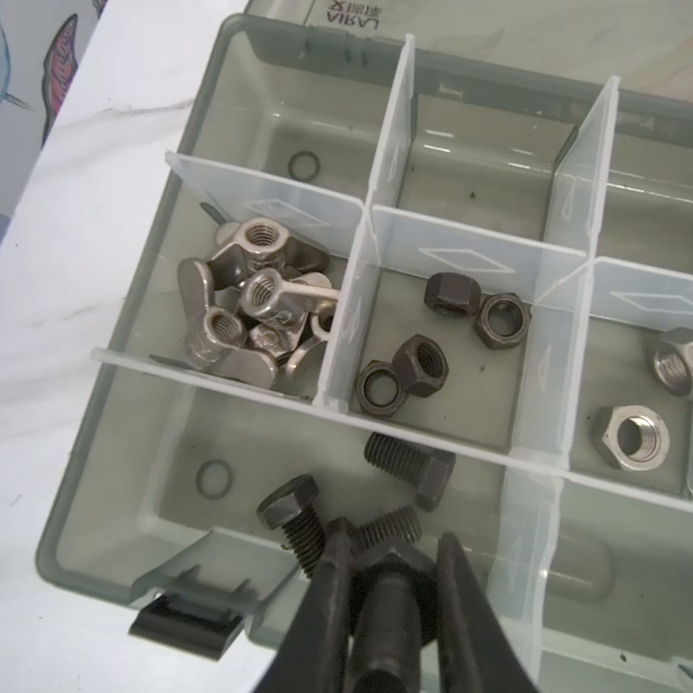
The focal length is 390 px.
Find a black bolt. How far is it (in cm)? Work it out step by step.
Pixel: (422, 465)
Edge pixels: (369, 463), (446, 484)
Apparent size = √((446 - 369)² + (484 - 463)²) = 80 px
Actual size ≈ 3.2 cm
Distance from the camera = focal length · actual size / apparent size = 390 · 3.2 / 80 = 15.6 cm
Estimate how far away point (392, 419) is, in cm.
16.9
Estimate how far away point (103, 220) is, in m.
0.193
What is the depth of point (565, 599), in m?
0.155
